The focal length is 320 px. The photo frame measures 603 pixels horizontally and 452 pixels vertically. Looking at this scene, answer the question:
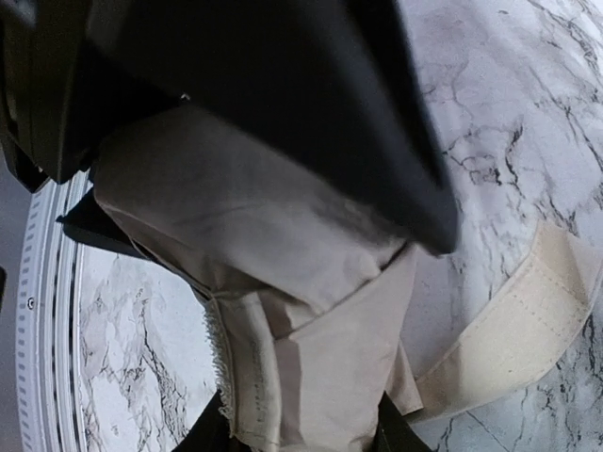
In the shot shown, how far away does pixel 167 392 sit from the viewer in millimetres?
130

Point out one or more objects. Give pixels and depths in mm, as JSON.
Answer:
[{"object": "cream strap", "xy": [524, 326], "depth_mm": 86}]

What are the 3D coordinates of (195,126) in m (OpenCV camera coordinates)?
(-0.019, -0.019, 0.060)

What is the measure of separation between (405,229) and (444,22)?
137 mm

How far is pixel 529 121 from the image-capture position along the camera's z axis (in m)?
0.103

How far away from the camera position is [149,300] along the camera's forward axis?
0.149 m

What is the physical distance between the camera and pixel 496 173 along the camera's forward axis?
10.4 cm

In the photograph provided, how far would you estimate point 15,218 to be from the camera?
26.7 centimetres

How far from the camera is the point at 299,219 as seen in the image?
0.057 metres

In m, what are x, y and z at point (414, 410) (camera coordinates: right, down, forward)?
(0.040, 0.061, 0.090)

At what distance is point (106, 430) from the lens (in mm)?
138

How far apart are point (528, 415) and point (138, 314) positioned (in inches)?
6.90

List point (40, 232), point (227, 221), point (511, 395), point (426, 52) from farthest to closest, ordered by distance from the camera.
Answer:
point (40, 232) > point (426, 52) > point (511, 395) > point (227, 221)

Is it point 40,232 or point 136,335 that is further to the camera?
point 40,232

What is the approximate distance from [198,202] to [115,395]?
15.1 cm

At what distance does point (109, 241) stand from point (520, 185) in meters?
0.141

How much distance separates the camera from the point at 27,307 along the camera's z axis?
0.207m

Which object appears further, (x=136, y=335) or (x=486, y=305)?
(x=136, y=335)
